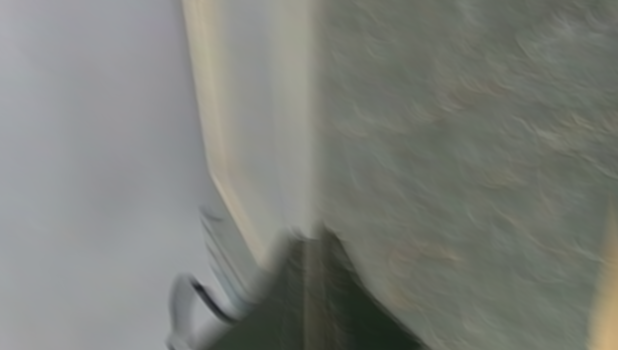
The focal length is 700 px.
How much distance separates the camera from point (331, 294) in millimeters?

106 mm

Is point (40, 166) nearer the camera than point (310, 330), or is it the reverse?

Point (310, 330)

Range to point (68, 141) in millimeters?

774 mm

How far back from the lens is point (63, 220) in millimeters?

795 mm

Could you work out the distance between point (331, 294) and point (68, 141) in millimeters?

723 mm

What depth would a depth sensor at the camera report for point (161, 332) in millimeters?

870 mm

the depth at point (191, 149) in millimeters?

821 mm

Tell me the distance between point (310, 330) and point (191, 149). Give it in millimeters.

740 mm

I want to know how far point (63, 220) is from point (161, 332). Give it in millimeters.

189 mm

